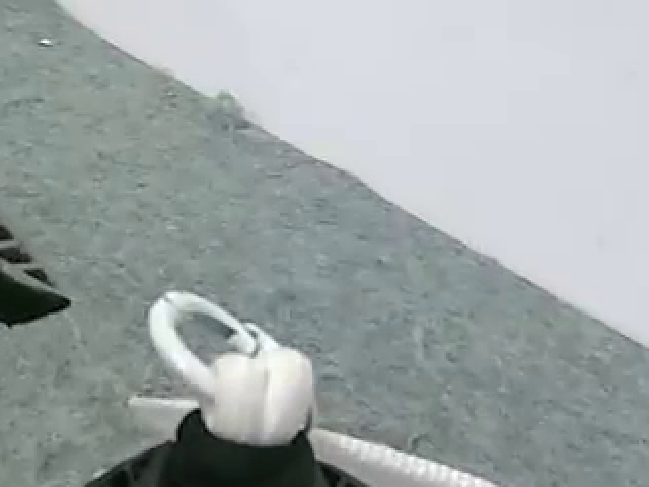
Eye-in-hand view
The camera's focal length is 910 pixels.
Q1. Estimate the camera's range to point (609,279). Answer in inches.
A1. 19in

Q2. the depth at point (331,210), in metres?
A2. 0.53m

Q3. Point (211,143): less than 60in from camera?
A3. Yes

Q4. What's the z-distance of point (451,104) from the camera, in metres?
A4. 0.52m

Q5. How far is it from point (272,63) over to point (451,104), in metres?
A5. 0.13m

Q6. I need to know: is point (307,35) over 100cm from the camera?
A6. No

